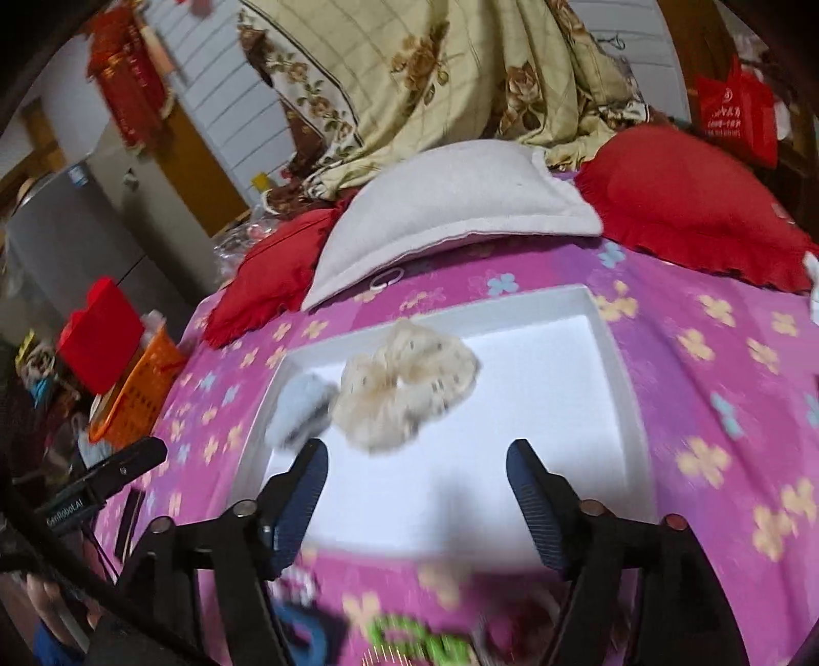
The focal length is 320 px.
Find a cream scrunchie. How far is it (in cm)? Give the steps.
Location: (422, 373)
Edge pixels: (341, 429), (459, 339)
Apparent size = sqrt((459 - 341)^2 + (429 - 339)^2) = 148 px
Physical size ≈ 12.4 cm
Depth = focal length * physical size / apparent size = 320 * 12.4 / 148 = 26.8 cm
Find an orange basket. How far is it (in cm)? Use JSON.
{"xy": [157, 375], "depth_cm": 50.9}
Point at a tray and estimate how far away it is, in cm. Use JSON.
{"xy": [553, 380], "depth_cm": 23.1}
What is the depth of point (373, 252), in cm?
39.6
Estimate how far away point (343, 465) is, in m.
0.260
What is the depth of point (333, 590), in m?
0.188
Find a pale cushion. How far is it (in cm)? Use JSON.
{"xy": [465, 192], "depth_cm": 33.7}
